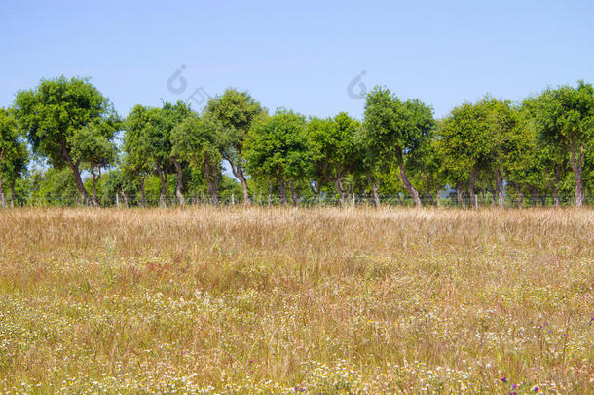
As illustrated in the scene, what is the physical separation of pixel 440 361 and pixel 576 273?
4478 millimetres

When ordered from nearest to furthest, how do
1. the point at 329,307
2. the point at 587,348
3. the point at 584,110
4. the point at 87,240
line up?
1. the point at 587,348
2. the point at 329,307
3. the point at 87,240
4. the point at 584,110

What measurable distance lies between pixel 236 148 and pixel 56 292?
56880mm

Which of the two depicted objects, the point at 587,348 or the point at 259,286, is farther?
the point at 259,286

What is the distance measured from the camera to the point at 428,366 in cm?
367

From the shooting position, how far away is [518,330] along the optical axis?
4488 millimetres

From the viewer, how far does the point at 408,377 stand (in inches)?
132

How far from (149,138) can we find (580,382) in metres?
53.8

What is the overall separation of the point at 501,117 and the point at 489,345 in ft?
146

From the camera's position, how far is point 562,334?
14.1ft

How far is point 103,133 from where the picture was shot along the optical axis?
49.0 metres

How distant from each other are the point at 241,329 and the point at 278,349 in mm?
860

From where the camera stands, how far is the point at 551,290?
600cm

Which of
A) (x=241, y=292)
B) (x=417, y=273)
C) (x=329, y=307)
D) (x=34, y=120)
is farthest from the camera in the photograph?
(x=34, y=120)

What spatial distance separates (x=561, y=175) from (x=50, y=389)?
64.8 metres

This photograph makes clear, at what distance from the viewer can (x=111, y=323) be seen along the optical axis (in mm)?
4859

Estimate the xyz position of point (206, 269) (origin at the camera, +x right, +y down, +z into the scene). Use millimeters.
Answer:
(-1529, 1224, 7246)

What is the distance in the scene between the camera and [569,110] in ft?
122

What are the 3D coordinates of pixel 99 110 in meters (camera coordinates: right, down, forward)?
(-22.84, -10.04, 49.44)

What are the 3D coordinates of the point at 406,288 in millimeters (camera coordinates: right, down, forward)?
(1559, 1289, 6074)

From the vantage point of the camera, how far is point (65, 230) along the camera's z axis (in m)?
10.5

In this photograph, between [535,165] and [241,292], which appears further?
[535,165]

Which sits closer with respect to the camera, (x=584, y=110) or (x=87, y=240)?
(x=87, y=240)
